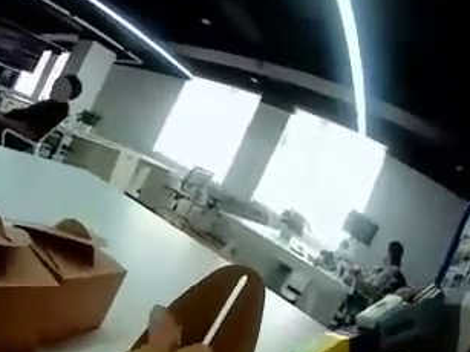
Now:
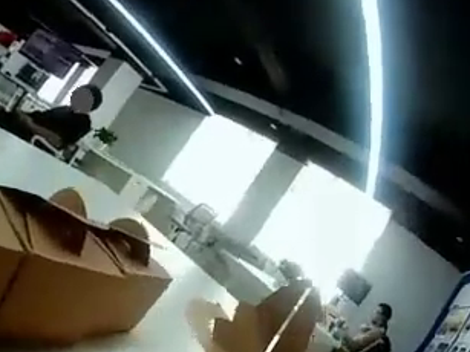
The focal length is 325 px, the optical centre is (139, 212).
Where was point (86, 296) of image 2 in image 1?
[25, 310]
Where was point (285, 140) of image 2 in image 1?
[268, 91]
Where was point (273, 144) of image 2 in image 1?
[257, 97]
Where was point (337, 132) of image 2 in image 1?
[319, 76]
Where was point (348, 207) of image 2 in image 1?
[342, 149]
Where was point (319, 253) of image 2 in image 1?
[320, 199]
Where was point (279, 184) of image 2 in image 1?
[270, 136]
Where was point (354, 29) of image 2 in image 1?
out of view
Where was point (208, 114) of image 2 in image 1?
[188, 78]
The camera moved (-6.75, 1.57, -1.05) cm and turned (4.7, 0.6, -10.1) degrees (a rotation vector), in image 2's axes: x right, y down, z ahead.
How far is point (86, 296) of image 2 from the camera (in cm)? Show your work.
Match in image 1: (25, 310)
Lens distortion: too large to triangulate
Depth by eye ~ 24.7 cm
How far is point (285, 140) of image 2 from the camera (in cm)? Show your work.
Match in image 1: (268, 91)
Lens distortion: too large to triangulate
Depth by eye ~ 456.0 cm
